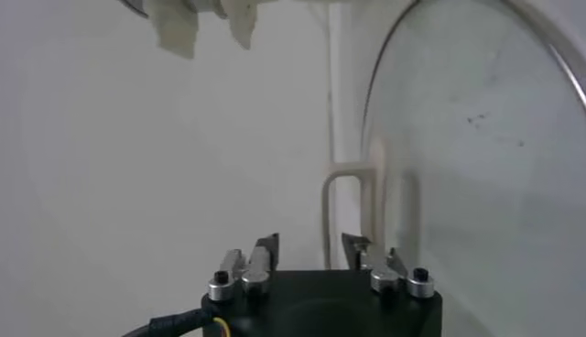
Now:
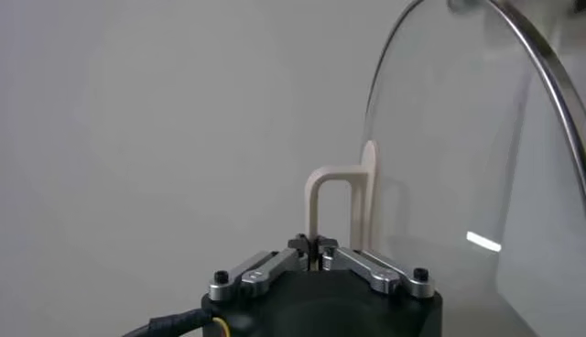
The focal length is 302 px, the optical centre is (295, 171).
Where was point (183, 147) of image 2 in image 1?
[21, 169]
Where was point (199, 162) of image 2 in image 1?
[41, 182]
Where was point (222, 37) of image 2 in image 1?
[44, 53]
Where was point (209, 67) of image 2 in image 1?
[35, 84]
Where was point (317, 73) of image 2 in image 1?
[145, 83]
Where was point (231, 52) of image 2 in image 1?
[56, 68]
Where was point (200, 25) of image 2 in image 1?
[17, 42]
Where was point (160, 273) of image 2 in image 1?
[15, 306]
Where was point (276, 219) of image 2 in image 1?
[130, 229]
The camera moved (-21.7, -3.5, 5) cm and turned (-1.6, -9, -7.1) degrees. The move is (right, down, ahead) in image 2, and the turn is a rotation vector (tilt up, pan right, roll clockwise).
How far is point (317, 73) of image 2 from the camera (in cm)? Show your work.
In image 1: (145, 83)
Lens distortion: small
With the camera's turn undone = (145, 83) rotated by (1.6, 9, 7.1) degrees = (211, 65)
Shift in x = 211 - 317 = -106 px
Pixels from centre = 211 - 295 = -84 px
Depth = (focal length * move right - pixels from centre * move ahead) / shift = (302 * (-21.7) - (-84) * 5) / (-106) = (-6553.4 - (-420)) / (-106) = -6133.4 / (-106) = 57.9 cm
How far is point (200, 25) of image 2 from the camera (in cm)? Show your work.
In image 1: (17, 42)
Lens distortion: small
With the camera's turn undone = (17, 42) rotated by (1.6, 9, 7.1) degrees = (107, 20)
Shift in x = 107 - 200 = -93 px
Pixels from centre = 107 - 295 = -188 px
Depth = (focal length * move right - pixels from centre * move ahead) / shift = (302 * (-21.7) - (-188) * 5) / (-93) = (-6553.4 - (-940)) / (-93) = -5613.4 / (-93) = 60.4 cm
